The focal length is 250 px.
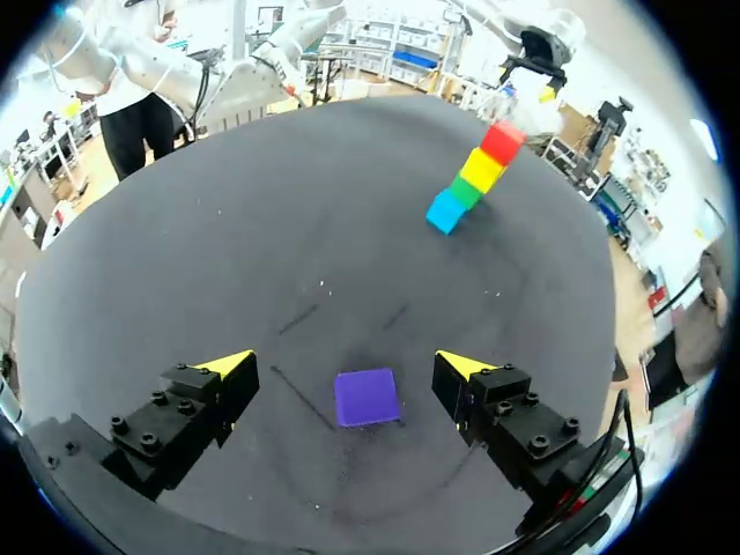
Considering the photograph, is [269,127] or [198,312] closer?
[198,312]

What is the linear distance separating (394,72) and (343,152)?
5277 millimetres

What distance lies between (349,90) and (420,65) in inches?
79.75

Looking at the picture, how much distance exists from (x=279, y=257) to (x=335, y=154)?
0.581ft

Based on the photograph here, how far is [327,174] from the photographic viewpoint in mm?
265

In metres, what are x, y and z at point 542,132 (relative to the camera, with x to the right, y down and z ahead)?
(3.039, -2.225, 2.588)

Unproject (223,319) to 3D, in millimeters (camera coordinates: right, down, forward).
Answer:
(-94, 36, 155)

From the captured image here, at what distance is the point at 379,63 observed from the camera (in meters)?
3.697

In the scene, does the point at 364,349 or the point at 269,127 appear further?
the point at 269,127

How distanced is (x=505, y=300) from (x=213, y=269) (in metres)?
0.261

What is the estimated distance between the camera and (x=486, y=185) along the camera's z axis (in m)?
0.186

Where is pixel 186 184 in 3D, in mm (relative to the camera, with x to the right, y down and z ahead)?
(-203, -103, 231)

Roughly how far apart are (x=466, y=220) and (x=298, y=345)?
22.0cm

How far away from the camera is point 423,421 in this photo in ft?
0.440

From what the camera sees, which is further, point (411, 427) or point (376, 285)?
point (376, 285)

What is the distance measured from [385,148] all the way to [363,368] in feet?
0.978

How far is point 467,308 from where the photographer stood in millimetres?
188

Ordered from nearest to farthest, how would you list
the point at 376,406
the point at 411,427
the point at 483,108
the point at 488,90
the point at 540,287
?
1. the point at 376,406
2. the point at 411,427
3. the point at 540,287
4. the point at 488,90
5. the point at 483,108

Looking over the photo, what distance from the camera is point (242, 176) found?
247 mm

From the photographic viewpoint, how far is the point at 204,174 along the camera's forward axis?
0.245 meters

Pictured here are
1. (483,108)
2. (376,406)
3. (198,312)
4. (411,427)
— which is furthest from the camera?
(483,108)

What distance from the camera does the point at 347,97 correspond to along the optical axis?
8.931ft

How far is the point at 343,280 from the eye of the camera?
188 millimetres
